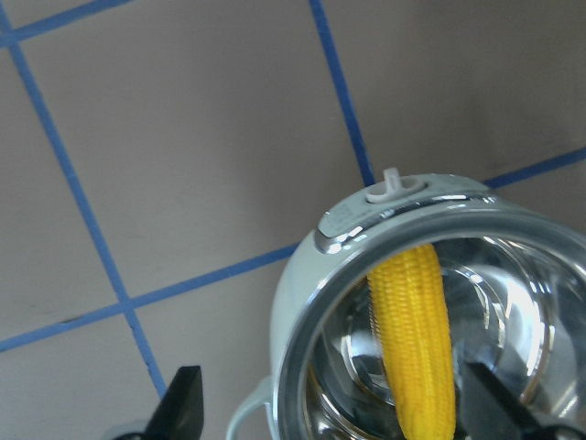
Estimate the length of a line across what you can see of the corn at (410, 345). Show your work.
Physical size ≈ 4.8 cm
Edge pixels: (382, 350), (449, 340)
Apparent size = √((449 - 382)² + (350 - 340)²) = 68 px
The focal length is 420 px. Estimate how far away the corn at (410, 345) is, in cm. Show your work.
Distance from the camera = focal length · physical size / apparent size = 420 · 4.8 / 68 = 29.6 cm
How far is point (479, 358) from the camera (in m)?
0.345
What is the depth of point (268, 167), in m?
0.359
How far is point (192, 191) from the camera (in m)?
0.361
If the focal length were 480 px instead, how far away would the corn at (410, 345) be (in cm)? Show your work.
Distance from the camera = focal length · physical size / apparent size = 480 · 4.8 / 68 = 33.9 cm
